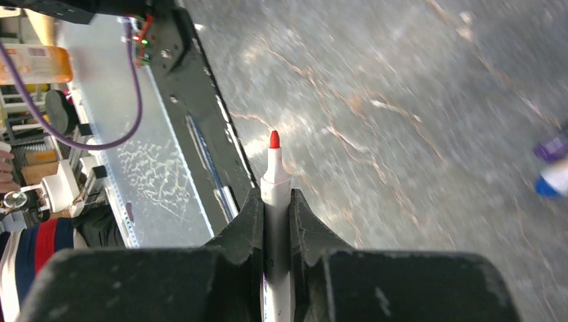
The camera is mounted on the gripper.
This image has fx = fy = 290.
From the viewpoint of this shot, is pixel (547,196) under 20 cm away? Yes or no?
Yes.
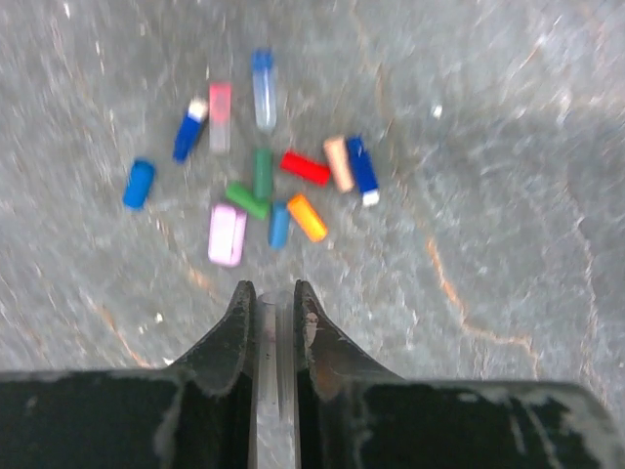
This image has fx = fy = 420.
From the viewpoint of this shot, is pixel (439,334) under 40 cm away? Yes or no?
Yes.
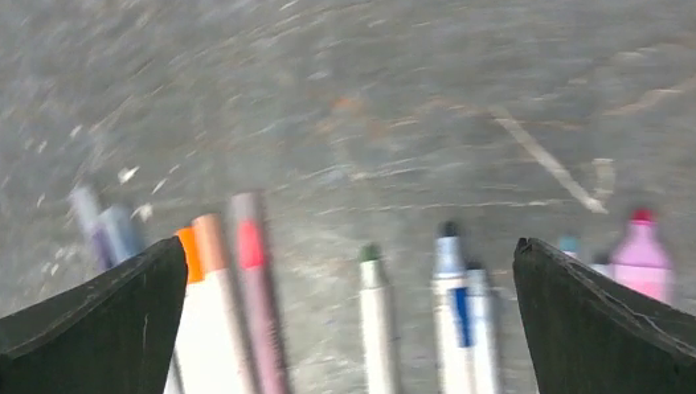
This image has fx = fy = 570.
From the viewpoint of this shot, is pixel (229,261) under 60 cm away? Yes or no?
Yes.
